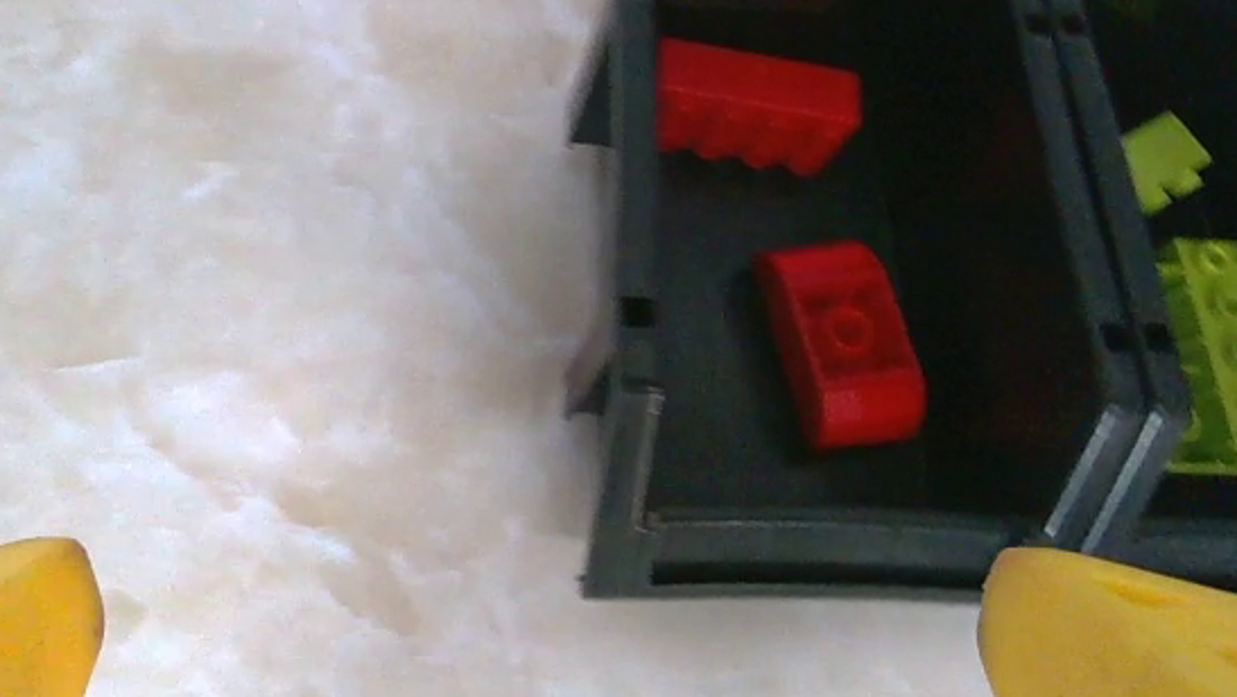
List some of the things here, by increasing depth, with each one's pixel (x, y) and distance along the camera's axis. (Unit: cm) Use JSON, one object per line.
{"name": "red toy brick", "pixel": [855, 376], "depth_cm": 25.2}
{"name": "red toy brick", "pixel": [713, 100], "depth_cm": 27.2}
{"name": "lime green toy brick", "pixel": [1165, 161], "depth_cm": 28.3}

